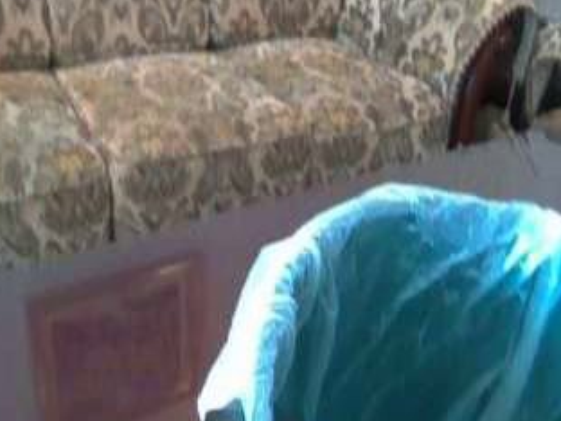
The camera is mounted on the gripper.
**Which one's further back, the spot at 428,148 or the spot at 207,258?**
The spot at 428,148

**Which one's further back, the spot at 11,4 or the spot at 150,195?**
The spot at 11,4

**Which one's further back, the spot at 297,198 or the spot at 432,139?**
The spot at 432,139

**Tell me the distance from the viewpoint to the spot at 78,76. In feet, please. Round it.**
About 6 feet

